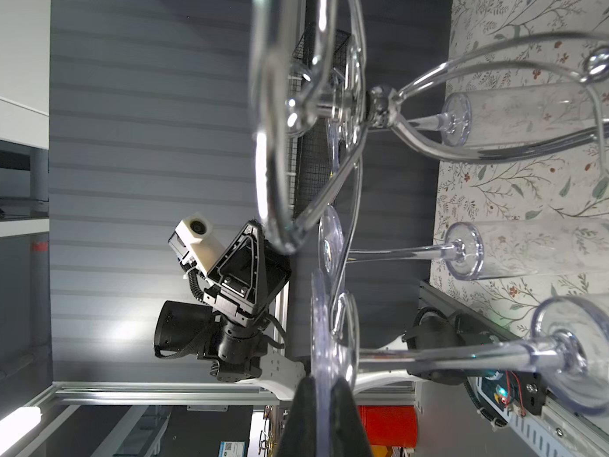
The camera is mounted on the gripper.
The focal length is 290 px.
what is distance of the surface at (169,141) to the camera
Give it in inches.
29.1 in
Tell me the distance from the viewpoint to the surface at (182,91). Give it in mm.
731 mm
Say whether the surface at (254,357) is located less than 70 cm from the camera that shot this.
yes
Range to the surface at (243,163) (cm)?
74.6 cm
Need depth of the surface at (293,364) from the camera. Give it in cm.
58.3 cm
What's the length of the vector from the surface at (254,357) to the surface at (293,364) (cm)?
15.2 cm
